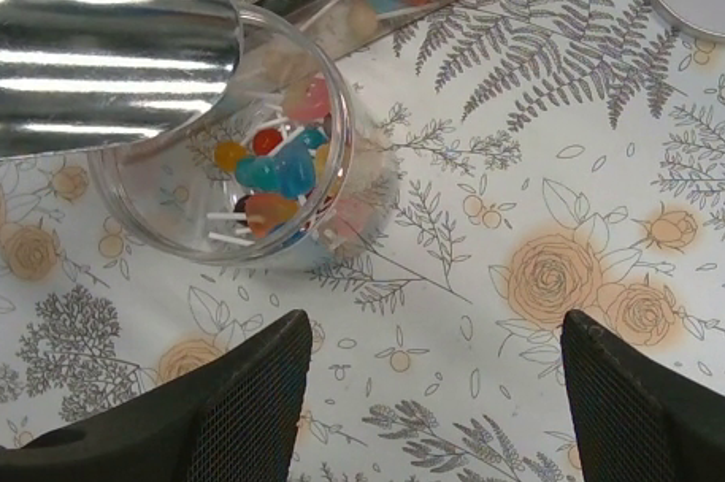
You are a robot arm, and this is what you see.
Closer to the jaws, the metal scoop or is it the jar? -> If you compare the metal scoop and the jar, the one nearest the gripper jaws is the metal scoop.
